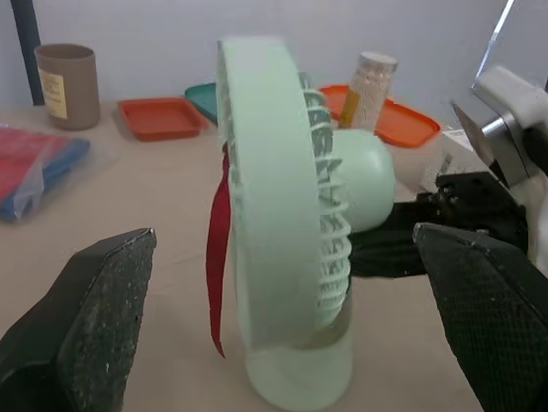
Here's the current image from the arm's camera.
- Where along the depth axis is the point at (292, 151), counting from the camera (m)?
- 0.119 meters
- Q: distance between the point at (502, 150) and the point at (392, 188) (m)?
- 0.049 meters
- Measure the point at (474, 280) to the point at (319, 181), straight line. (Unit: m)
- 0.056 meters
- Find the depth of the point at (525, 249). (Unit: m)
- 0.194 meters
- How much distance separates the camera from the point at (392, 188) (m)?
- 0.182 meters
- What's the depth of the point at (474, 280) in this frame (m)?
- 0.076 meters
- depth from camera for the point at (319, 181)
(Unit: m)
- 0.121 meters
